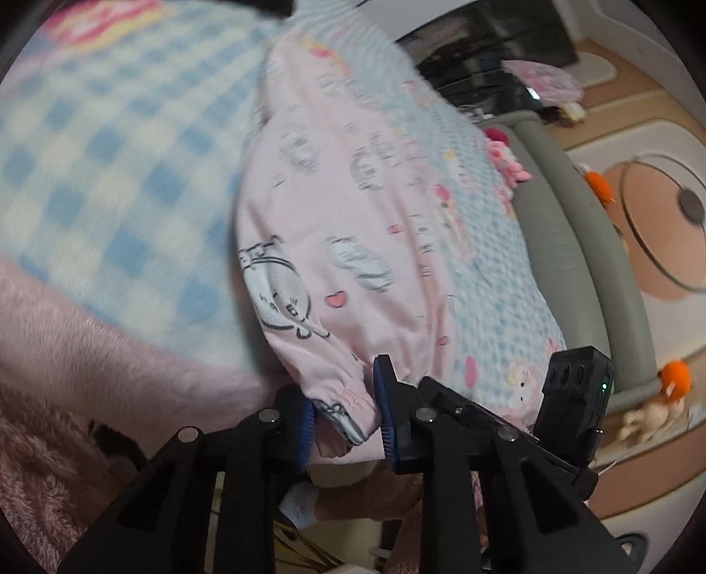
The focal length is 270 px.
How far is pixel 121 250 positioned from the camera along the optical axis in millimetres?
62

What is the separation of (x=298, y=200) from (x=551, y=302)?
89.8cm

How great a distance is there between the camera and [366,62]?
42.6cm

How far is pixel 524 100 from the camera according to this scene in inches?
58.83

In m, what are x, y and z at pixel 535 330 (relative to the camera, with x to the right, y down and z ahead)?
(0.403, 0.080, 0.472)

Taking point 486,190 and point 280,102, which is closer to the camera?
point 280,102

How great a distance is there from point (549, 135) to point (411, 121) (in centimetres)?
119.8

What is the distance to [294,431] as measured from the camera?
74mm

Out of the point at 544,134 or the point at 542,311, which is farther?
the point at 544,134

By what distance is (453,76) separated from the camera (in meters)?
1.451

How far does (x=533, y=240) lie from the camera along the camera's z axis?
803mm

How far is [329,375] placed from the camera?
103 mm

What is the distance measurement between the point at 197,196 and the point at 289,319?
2.41 inches

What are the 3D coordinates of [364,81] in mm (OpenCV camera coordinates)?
(29, -347, 345)

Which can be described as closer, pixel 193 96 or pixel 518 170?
pixel 193 96

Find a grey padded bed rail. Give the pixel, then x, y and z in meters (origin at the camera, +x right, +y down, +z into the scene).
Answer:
(565, 230), at (0.844, -0.242, 0.774)

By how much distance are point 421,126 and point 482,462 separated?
0.650 meters

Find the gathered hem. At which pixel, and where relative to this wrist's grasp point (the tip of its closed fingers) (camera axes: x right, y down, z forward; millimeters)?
(340,393), offset (-2, 5, -29)

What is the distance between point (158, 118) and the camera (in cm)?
7.7

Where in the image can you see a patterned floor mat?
(653, 212)
